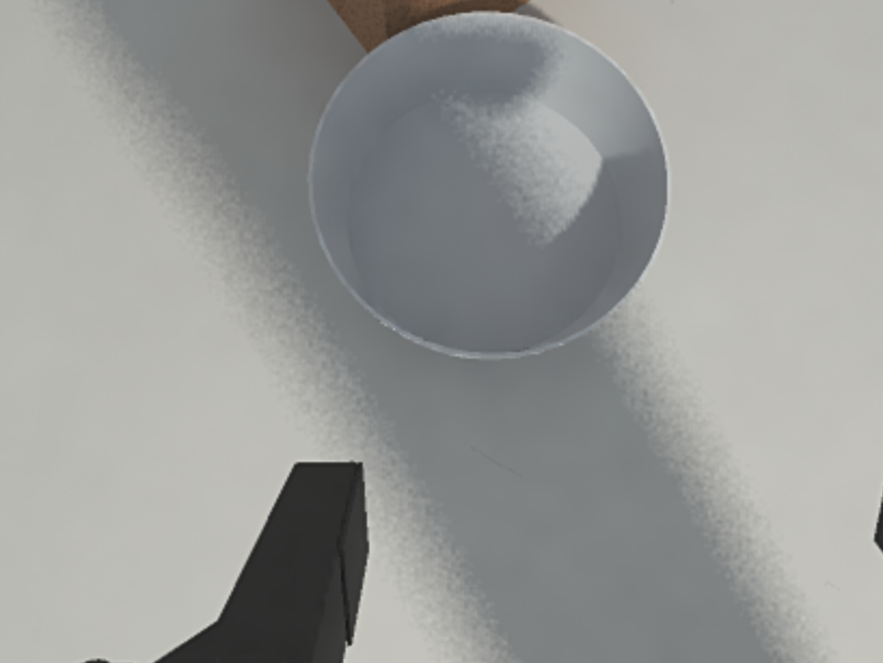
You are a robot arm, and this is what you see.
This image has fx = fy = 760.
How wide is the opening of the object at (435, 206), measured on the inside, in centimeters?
12.8 cm
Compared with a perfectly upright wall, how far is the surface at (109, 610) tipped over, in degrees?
90°
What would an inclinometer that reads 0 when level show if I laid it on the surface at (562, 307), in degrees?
0°
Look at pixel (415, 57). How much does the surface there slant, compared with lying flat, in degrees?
84°
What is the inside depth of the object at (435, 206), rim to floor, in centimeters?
5.0 cm
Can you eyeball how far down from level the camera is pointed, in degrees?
81°
